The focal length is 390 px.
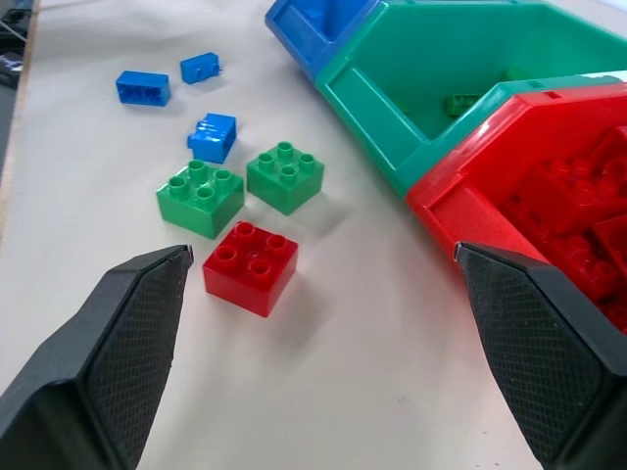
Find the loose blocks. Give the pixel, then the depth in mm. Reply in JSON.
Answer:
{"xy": [251, 266], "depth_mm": 160}

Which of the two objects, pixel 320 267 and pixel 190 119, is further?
pixel 190 119

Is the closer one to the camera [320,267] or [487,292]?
[487,292]

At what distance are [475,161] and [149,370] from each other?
15.9 centimetres

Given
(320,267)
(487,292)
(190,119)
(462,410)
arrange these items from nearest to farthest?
(487,292) → (462,410) → (320,267) → (190,119)

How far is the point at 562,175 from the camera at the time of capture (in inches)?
7.36

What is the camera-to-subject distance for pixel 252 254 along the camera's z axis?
16.9cm

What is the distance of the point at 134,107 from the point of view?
0.279m

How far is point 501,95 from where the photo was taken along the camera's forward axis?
17.6cm

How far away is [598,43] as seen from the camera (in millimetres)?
260

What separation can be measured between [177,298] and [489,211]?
13.9 cm

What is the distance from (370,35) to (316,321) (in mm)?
184

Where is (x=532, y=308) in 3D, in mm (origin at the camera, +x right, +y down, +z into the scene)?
(42, 14, 71)

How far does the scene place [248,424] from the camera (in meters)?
0.139

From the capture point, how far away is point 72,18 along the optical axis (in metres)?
0.379

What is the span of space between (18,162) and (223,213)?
131 mm

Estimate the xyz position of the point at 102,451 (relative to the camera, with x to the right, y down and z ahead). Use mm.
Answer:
(-32, 34, 60)

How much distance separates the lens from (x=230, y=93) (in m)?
0.310
